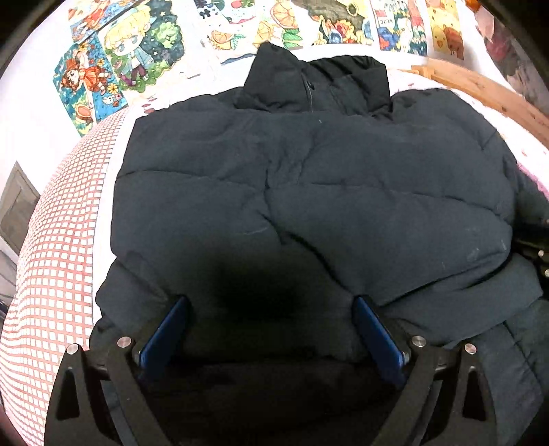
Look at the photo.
**Along the viewing direction, how far away is the spot at pixel [220, 195]?**
135 mm

**which of the spot at pixel [150, 245] and the spot at pixel [225, 353] does the camera see from farther away**
the spot at pixel [150, 245]

**Guess how far the spot at pixel [276, 265] is from the lens.**
114 mm

**Which is closer: the spot at pixel [184, 281], the spot at pixel [328, 82]?**
the spot at pixel [184, 281]

**Depth reading at the spot at pixel [138, 278]?**
117 mm

**Calculate the distance from the spot at pixel [220, 195] to the spot at pixel [225, 353].**
97 mm

